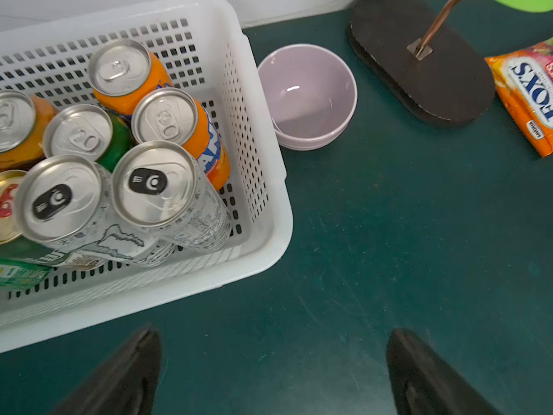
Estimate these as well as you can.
**Question:** How deep is the silver-white can seen at <166, 198> relative to the fingertips, in the gripper's pointing direction in millimetres?
**Answer:** 93 mm

**Question:** in gripper frame, up/down to the orange can seen at <10, 117> in millimetres?
**Answer:** 31 mm up

**Question:** State the lateral offset of the silver-white can seen at <166, 198> with respect to the gripper tips. In millimetres, please.
**Answer:** 68 mm to the left

**Question:** Along the gripper's forward direction, how far do the fingertips have left to the orange can seen at <10, 117> in millimetres?
**Answer:** 168 mm

**Question:** Is it a move to the right to line the TCP up with the orange can seen at <10, 117>?
**Answer:** Nope

